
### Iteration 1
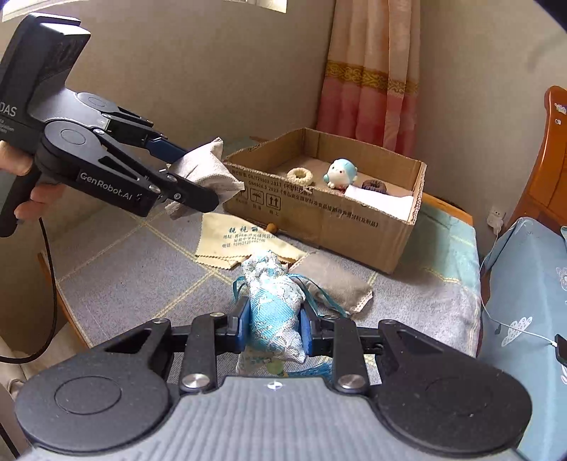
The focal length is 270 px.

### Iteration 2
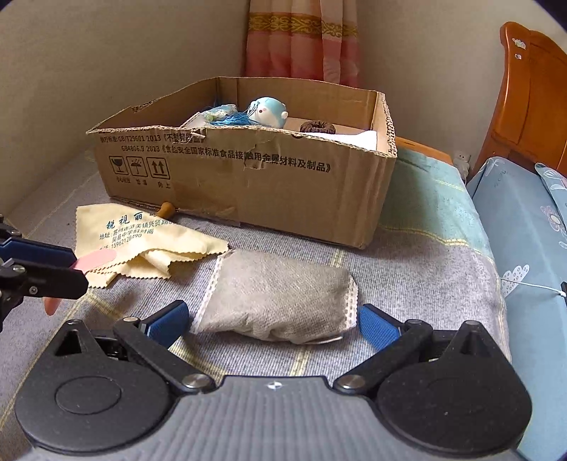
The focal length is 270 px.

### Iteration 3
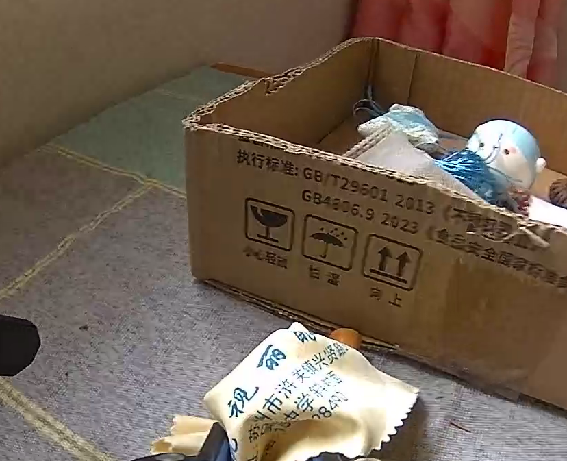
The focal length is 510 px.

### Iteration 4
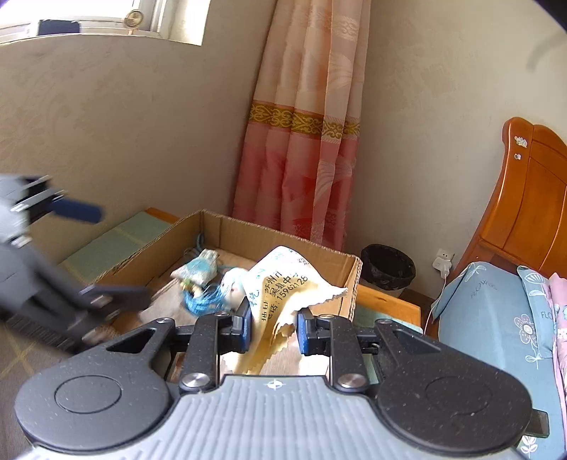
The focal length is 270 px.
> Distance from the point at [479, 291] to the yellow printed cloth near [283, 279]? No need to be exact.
The distance separating the yellow printed cloth near [283, 279] and the point at [479, 291] is roughly 87 cm.
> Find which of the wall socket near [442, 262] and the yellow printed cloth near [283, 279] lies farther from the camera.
Of the wall socket near [442, 262] and the yellow printed cloth near [283, 279], the one with the larger depth is the wall socket.
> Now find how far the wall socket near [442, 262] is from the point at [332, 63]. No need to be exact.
The distance from the point at [332, 63] to the wall socket near [442, 262] is 95 cm.
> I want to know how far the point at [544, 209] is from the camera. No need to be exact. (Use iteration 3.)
The point at [544, 209] lies at roughly 26 cm from the camera.
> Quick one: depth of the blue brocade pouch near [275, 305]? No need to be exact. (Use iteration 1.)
From the lens, the blue brocade pouch near [275, 305] is about 13 cm away.
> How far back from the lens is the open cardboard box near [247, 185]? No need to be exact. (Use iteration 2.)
The distance from the camera to the open cardboard box near [247, 185] is 17 cm.
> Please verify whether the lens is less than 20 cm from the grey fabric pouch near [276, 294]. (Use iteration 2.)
Yes
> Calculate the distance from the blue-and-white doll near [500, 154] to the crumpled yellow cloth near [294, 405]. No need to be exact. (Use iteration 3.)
The blue-and-white doll near [500, 154] and the crumpled yellow cloth near [294, 405] sit about 20 cm from each other.
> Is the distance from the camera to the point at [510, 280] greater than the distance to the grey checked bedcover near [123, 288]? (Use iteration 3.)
No
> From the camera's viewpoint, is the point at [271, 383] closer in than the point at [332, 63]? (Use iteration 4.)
Yes
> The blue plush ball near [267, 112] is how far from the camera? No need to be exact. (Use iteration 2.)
The blue plush ball near [267, 112] appears at a camera distance of 26 cm.
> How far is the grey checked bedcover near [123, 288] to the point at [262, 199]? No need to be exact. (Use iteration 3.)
The segment joining the grey checked bedcover near [123, 288] and the point at [262, 199] has a length of 8 cm.
